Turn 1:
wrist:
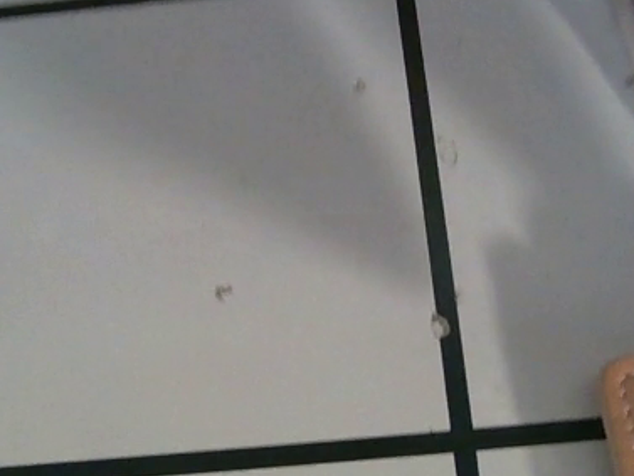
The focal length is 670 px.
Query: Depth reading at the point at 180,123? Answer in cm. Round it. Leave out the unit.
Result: 14
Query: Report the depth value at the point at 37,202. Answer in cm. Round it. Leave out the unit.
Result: 14
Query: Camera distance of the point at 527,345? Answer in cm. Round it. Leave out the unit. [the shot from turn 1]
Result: 12
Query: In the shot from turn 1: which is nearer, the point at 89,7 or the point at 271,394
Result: point at 271,394
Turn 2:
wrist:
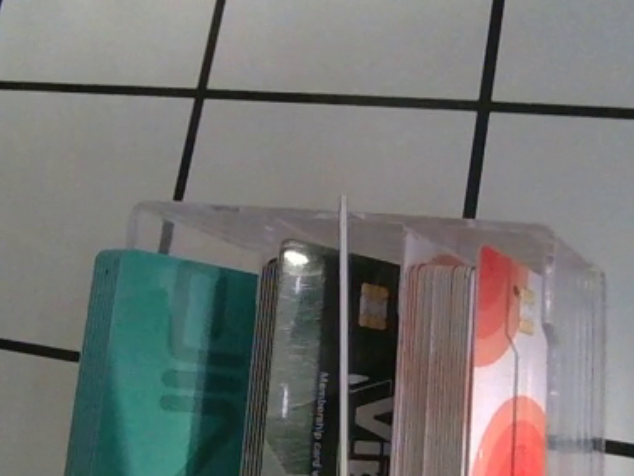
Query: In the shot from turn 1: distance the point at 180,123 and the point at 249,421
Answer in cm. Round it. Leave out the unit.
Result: 6
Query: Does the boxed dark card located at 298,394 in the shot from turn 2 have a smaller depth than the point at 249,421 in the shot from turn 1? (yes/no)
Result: no
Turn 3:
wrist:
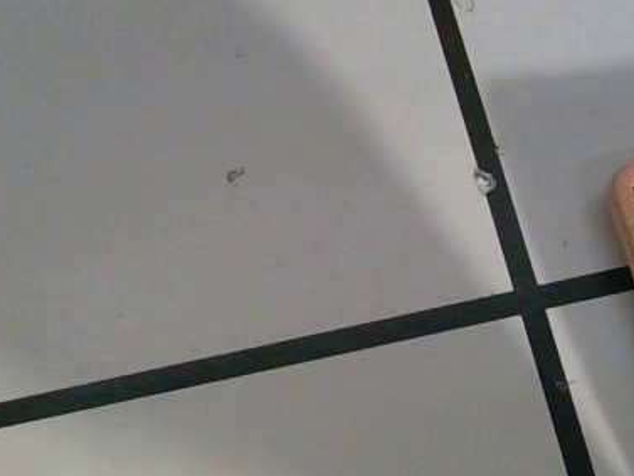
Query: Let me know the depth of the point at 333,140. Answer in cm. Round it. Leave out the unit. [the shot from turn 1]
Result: 14
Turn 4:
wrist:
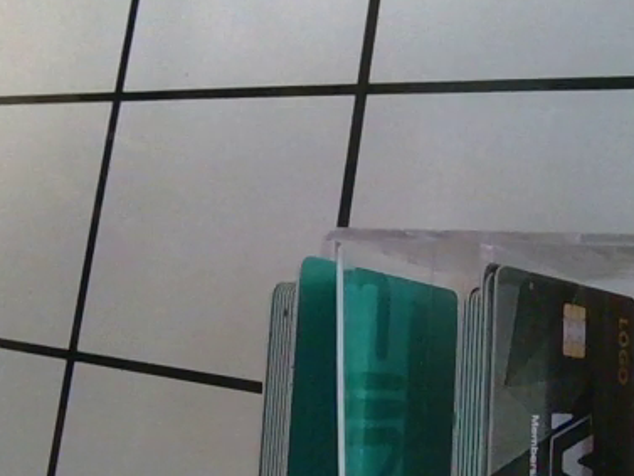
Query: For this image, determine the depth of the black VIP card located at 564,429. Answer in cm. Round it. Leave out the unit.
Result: 13
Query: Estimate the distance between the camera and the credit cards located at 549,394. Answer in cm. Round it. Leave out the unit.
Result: 13
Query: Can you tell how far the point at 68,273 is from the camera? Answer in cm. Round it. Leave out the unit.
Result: 25
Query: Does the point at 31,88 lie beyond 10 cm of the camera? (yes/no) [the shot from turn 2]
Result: yes
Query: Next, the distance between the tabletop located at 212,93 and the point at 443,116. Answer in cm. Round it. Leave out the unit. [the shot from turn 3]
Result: 4
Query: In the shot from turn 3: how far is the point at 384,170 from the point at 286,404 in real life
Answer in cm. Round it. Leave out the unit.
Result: 4
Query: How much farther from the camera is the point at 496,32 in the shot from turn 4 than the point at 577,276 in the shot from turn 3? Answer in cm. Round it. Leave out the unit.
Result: 10
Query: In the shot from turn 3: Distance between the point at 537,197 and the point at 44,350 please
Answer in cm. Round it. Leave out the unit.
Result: 8
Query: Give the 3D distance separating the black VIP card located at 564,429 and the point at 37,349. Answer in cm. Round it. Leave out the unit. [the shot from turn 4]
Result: 20
